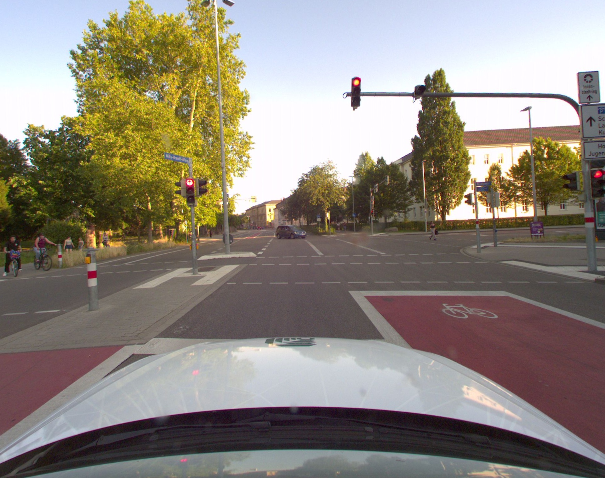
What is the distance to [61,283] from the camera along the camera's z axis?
9650 millimetres

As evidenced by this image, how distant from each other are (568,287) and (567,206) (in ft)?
199

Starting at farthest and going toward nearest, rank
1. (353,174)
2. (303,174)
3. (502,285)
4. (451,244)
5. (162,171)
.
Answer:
(353,174), (303,174), (162,171), (451,244), (502,285)

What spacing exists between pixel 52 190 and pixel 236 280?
43520 millimetres

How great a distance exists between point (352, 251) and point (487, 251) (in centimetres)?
652

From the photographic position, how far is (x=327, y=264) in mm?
11958

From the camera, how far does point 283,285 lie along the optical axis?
784 centimetres

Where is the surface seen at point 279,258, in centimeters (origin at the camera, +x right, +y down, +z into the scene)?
(-112, 89, 1435)

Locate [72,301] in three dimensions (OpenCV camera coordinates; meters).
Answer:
(-5.48, 1.45, 6.99)

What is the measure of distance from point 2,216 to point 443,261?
1537 inches

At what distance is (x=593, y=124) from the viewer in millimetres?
9135

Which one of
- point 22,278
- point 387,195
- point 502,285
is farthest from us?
point 387,195

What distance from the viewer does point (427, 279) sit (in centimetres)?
856

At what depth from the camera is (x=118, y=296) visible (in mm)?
7258

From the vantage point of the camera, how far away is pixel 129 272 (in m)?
12.0

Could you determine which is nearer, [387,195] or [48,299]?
[48,299]

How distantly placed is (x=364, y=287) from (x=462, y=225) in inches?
1414

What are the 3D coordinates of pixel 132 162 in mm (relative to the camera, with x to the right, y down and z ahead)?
(-13850, -6071, 23489)

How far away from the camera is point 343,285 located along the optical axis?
7.62 metres

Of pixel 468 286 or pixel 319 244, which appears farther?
pixel 319 244

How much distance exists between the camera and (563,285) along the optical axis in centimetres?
775

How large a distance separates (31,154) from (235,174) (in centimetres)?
2632

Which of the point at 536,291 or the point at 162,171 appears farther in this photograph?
the point at 162,171
